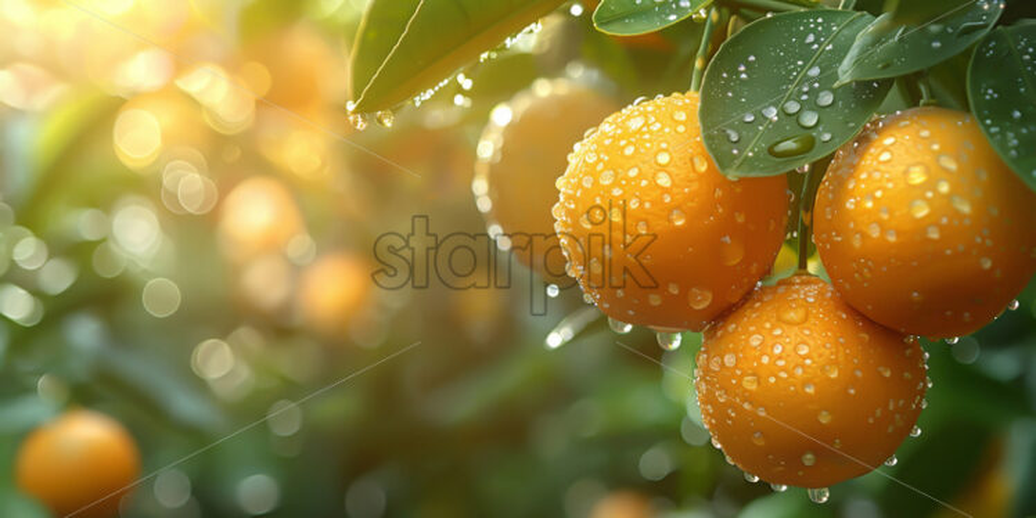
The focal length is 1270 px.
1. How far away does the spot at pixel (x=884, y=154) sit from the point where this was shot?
30.6 cm
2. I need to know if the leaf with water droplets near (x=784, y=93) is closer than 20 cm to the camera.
No
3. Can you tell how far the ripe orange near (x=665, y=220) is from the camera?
31.8 cm
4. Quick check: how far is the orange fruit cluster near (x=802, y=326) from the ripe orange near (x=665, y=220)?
4.6 cm
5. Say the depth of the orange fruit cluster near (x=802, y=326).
32.6 cm
